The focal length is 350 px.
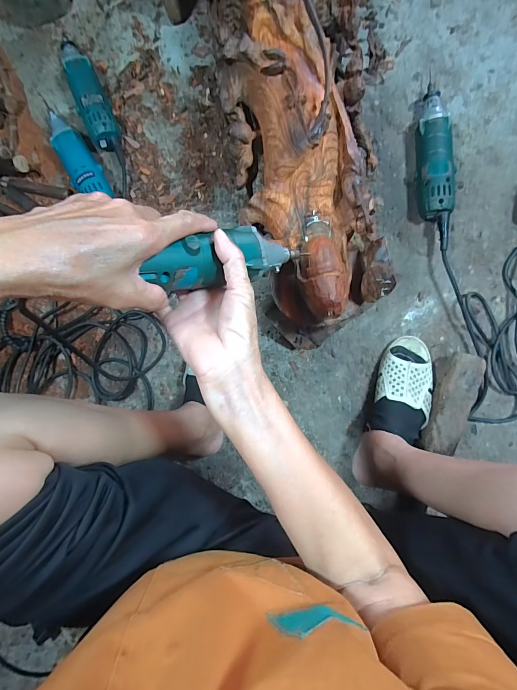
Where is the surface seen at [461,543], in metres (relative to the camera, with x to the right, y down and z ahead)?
(0.172, 0.168, 0.293)

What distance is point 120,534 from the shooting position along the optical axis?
292 millimetres

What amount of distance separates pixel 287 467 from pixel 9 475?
20.3 centimetres

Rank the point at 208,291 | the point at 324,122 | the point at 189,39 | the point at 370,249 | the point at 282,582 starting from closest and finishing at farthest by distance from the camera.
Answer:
1. the point at 282,582
2. the point at 208,291
3. the point at 324,122
4. the point at 370,249
5. the point at 189,39

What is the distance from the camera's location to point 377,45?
59.2 centimetres

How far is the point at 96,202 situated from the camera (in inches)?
9.35

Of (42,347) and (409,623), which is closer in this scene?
(409,623)

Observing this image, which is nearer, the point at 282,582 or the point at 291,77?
the point at 282,582

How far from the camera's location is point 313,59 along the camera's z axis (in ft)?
1.490

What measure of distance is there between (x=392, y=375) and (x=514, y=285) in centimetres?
25.6

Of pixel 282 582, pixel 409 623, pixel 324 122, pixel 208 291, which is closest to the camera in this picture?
pixel 409 623

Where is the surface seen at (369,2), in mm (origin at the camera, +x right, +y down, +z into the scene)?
(191, -590, 597)

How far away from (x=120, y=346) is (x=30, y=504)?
0.411m

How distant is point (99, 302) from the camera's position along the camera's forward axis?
9.37 inches

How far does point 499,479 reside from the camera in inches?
11.95

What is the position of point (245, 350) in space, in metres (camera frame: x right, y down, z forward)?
(-0.011, 0.005, 0.283)

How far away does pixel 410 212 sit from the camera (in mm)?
582

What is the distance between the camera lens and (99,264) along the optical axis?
22.4cm

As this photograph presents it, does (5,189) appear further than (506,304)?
Yes

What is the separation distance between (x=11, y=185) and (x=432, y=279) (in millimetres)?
767

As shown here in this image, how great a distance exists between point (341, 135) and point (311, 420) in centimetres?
43.5

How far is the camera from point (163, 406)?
0.626 m

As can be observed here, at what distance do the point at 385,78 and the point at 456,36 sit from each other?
0.431ft
